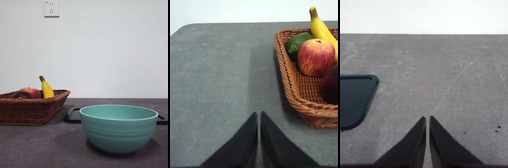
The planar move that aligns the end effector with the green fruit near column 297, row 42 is 82 mm right and 1 mm up.
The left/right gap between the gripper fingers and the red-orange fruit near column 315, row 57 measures 101 mm right.
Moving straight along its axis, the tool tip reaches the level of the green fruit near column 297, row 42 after 279 mm.
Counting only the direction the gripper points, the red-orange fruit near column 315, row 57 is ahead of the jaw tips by 206 mm.
